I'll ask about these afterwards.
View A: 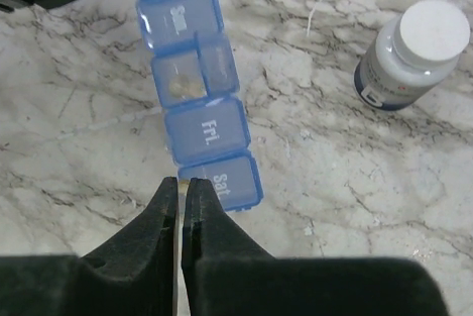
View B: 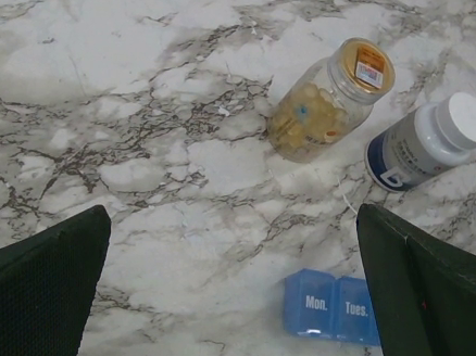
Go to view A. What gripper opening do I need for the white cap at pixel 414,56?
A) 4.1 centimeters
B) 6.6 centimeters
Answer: A
